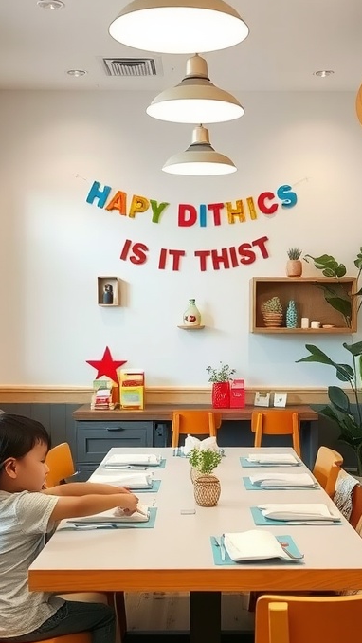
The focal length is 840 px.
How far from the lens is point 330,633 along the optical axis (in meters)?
1.62

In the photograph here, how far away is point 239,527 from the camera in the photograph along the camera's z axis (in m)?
2.50

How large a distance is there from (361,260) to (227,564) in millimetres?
3832

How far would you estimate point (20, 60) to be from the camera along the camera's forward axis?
208 inches

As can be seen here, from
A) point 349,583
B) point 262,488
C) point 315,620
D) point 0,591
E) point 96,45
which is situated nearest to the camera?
point 315,620

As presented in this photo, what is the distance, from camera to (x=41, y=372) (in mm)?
5916

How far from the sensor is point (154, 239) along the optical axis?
19.3 feet

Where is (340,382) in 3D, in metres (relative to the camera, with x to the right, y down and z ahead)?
(1.12, 0.43, 5.85)

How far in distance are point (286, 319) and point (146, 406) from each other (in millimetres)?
1141

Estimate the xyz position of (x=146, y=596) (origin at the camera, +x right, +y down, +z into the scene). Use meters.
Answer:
(-0.18, 1.39, 4.18)

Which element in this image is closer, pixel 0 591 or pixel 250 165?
pixel 0 591

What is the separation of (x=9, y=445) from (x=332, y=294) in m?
3.52

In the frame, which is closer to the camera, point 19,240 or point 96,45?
point 96,45

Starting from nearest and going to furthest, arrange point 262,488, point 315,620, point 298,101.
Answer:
point 315,620, point 262,488, point 298,101

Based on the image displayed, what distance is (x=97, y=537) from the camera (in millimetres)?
2380

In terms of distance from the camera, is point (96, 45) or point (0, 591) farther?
point (96, 45)

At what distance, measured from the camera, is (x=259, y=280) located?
5701 mm

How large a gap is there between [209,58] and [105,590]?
379 centimetres

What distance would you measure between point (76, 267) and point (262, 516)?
3588mm

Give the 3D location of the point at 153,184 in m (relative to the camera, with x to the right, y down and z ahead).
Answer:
(-0.19, -0.94, 5.89)

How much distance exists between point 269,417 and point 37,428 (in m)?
2.22

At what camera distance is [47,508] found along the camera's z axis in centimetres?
236

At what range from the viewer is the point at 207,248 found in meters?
5.89
